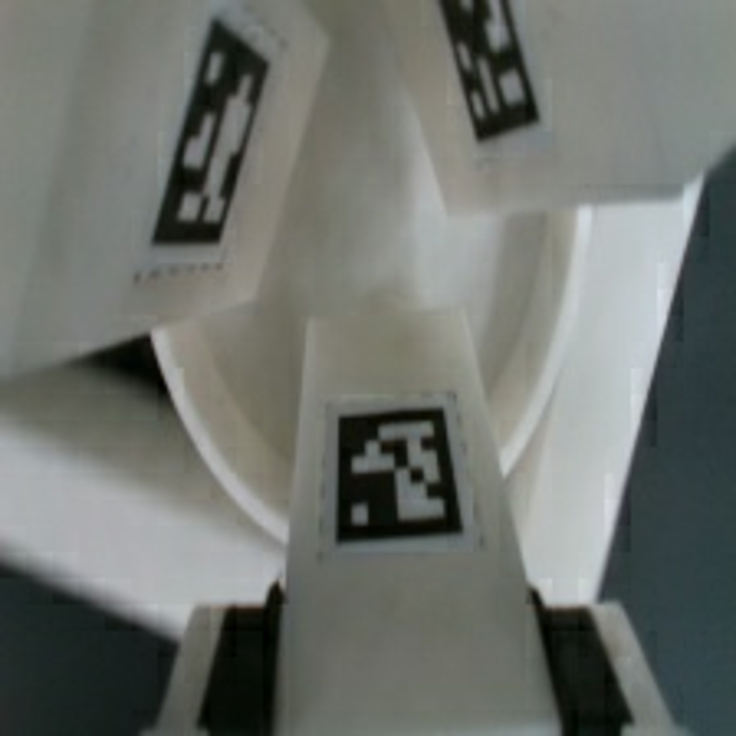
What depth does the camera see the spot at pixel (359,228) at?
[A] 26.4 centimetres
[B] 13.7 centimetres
B
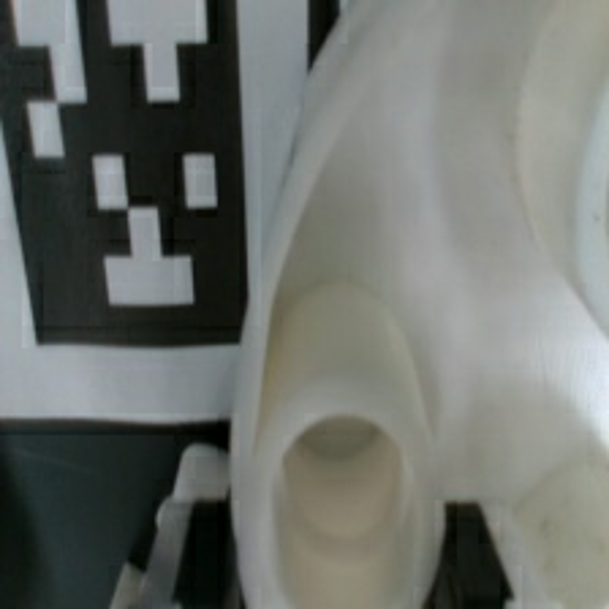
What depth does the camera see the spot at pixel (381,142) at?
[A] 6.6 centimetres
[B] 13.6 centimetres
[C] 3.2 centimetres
A
